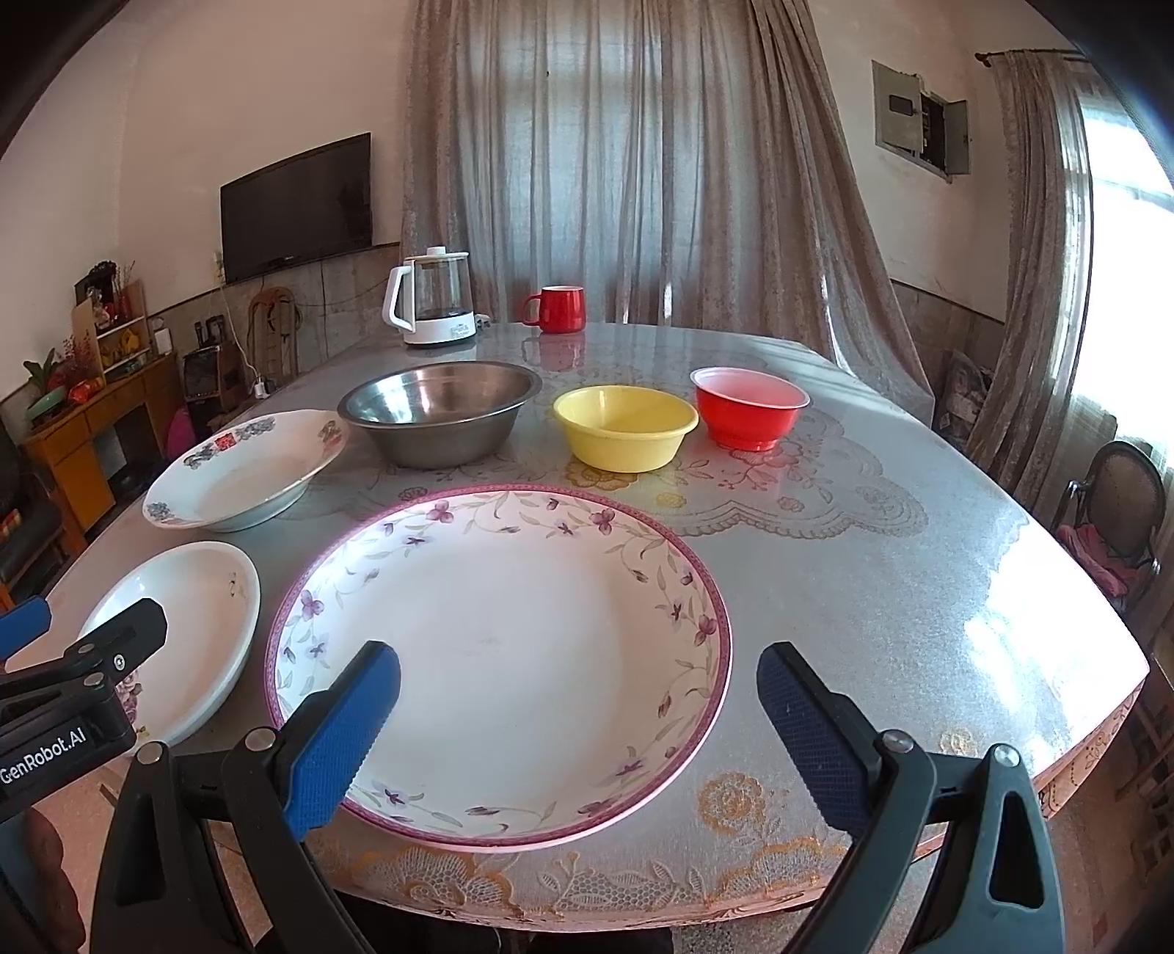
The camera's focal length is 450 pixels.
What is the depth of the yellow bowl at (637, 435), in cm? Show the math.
Actual size ≈ 9.4 cm
Edge pixels: (564, 429), (693, 429)
Size in pixels = 693 - 564 = 129 px
Distance from the camera = focal length · actual size / size in pixels = 450 · 9.4 / 129 = 32.8 cm
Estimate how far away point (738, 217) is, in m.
1.482
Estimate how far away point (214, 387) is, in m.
1.837
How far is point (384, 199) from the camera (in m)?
1.564
